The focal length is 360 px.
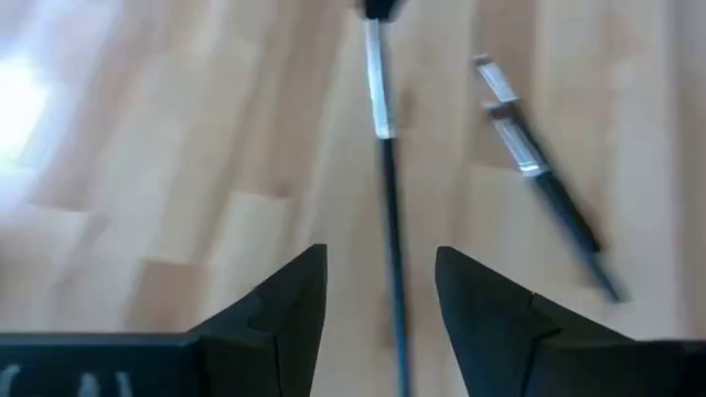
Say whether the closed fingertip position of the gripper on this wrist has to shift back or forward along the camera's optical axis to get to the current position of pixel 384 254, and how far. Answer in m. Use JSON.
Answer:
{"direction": "forward", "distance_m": 0.095}

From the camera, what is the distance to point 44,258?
0.678ft

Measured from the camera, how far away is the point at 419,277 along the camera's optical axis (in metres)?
0.202

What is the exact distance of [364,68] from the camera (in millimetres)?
235

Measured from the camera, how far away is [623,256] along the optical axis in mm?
203

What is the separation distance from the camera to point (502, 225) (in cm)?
20.8

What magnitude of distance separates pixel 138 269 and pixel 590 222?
264 millimetres

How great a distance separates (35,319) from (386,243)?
202 mm

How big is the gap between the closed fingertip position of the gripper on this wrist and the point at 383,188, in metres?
0.109

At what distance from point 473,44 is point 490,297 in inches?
8.39

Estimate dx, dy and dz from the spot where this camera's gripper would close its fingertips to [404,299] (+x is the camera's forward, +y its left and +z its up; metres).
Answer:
(0.089, -0.017, -0.035)

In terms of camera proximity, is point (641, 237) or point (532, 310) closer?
point (532, 310)

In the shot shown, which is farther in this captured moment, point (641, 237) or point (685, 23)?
point (685, 23)

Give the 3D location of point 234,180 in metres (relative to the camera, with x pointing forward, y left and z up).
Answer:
(0.217, 0.074, 0.013)

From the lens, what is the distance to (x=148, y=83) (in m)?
0.235

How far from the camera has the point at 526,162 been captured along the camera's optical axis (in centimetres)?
21.7

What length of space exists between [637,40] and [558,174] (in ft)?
0.380

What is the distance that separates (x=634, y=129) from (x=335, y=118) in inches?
7.39

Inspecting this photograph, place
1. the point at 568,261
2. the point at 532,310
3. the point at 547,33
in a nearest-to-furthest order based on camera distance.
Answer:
1. the point at 532,310
2. the point at 568,261
3. the point at 547,33

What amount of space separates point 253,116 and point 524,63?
0.593ft

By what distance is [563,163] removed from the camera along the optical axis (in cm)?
21.7

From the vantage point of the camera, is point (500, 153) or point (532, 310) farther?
point (500, 153)

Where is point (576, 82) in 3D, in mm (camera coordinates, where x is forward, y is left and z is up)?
(231, -144, 78)

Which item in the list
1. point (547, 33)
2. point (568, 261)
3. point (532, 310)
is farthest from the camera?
point (547, 33)

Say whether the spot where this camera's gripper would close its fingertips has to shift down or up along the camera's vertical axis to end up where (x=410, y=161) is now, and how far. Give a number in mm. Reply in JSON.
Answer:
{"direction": "up", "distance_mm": 44}

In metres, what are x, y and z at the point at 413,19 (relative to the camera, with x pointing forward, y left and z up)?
(0.244, -0.039, 0.125)

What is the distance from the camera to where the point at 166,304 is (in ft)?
0.654
